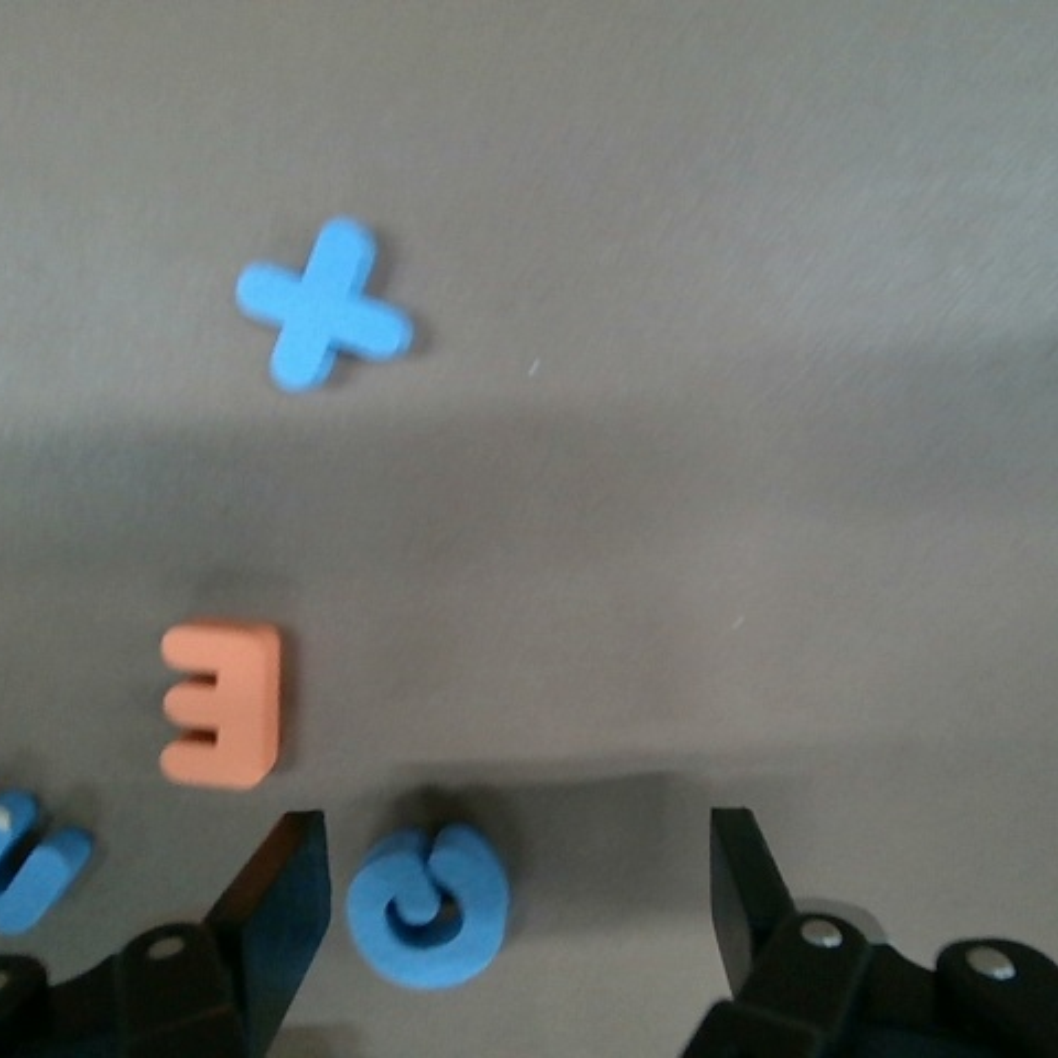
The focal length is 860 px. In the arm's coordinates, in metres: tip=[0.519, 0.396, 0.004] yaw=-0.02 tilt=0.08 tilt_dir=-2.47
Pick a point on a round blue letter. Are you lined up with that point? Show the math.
Round blue letter: pixel (428, 904)
Going straight down, the gripper lands at: (522, 818)
Gap right in the picture ≈ -0.019 m
Gap up in the picture ≈ -0.014 m
Picture right, in the arm's axes = (cos(yaw), sin(yaw)) = (cos(-0.02), sin(-0.02)) = (1.000, -0.020)
Picture up, in the arm's axes = (-sin(yaw), cos(yaw)) = (0.020, 1.000)
Move = gap right · picture right + gap up · picture up = -0.019 · (1.000, -0.020) + (-0.014) · (0.020, 1.000) = (-0.019, -0.014) m
Target = tip + move = (0.519, 0.396) + (-0.019, -0.014) = (0.500, 0.382) m
Length of the move = √((-0.019)² + (-0.014)²) = 0.024 m
Lined up (within 0.02 m)? 0.024 ≥ 0.02, so no
